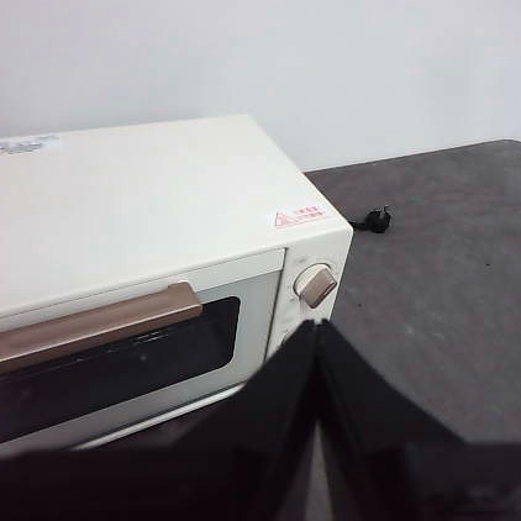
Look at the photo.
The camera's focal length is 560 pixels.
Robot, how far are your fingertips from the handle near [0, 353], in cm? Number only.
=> 27.8
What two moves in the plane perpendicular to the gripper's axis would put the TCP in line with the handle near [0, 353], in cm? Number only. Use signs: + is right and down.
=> (-18.4, 11.3)
